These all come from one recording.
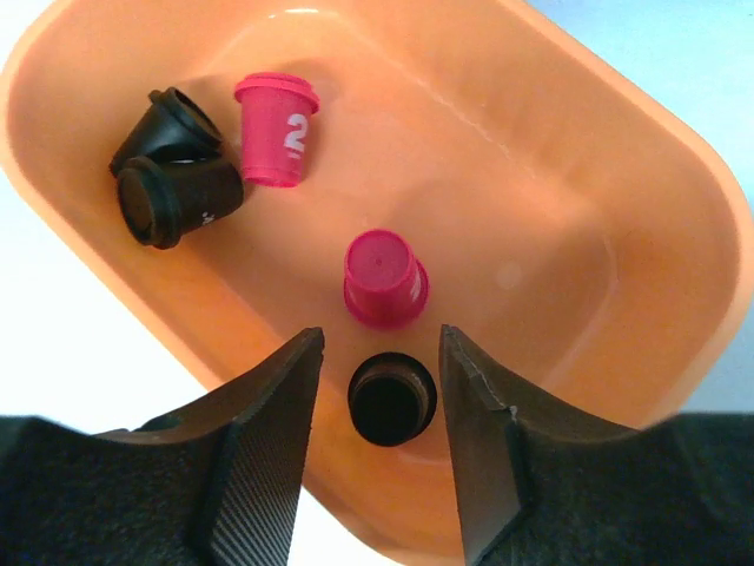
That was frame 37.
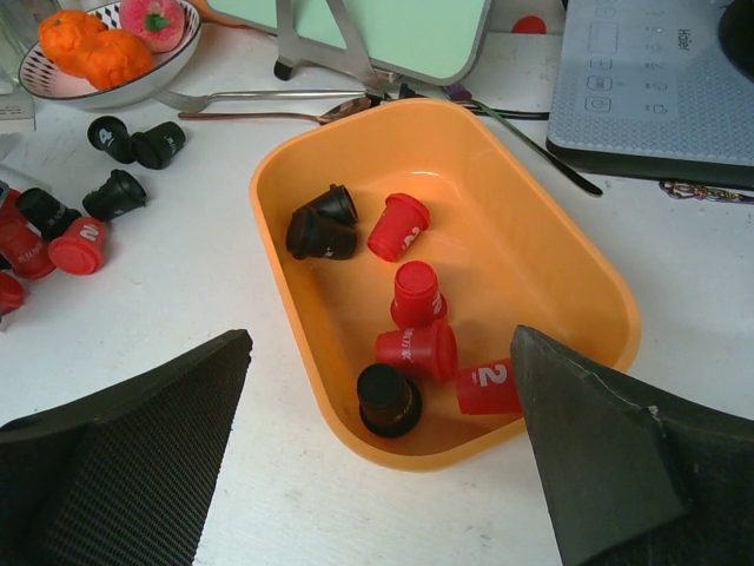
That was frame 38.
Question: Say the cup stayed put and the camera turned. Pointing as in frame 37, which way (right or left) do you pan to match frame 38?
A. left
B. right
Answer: A

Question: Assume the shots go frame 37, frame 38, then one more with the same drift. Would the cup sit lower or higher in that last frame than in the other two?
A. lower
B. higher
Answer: A

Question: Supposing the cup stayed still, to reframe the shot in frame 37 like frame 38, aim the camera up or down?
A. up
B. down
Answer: A

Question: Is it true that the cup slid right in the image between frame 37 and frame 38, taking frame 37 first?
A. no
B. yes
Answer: B

